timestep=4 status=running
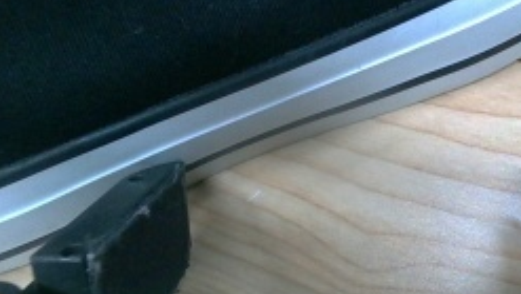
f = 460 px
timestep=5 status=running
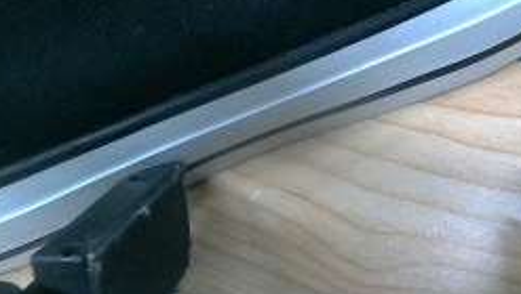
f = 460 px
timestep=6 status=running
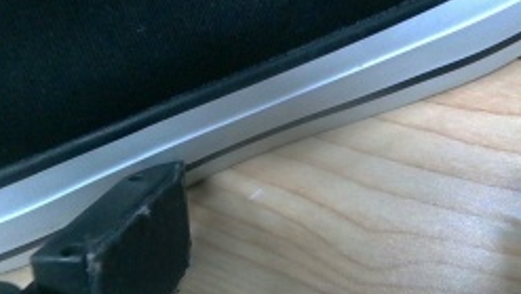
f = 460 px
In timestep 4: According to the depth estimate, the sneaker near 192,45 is 0.082m from the camera.
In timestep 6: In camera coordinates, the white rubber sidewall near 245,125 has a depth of 0.098m.
